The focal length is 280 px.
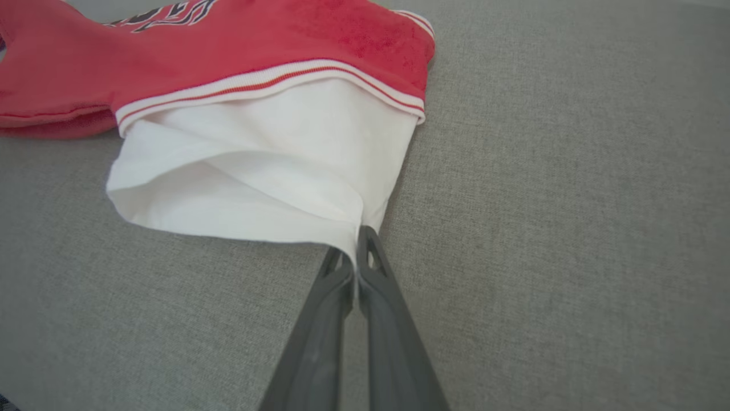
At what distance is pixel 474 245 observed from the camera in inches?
4.92

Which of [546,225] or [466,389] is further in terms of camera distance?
[546,225]

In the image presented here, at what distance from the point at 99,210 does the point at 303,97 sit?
0.480 ft

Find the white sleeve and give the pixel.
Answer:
(268,172)

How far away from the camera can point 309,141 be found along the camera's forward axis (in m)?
0.116

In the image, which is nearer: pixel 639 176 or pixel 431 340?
pixel 431 340

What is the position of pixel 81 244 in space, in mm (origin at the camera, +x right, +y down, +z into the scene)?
(-162, 23, 153)

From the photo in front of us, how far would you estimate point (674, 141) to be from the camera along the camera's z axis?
138mm

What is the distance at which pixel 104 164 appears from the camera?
176mm

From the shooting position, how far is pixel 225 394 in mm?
111

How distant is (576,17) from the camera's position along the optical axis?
0.669 feet

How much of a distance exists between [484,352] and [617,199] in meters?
0.095

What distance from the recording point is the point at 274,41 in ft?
0.451

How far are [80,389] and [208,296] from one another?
75 mm

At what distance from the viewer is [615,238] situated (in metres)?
0.119

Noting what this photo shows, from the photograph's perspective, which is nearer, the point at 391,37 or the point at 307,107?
the point at 307,107

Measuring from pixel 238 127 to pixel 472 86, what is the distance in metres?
0.136

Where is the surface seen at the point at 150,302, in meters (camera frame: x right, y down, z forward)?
(-0.104, 0.048, 0.132)
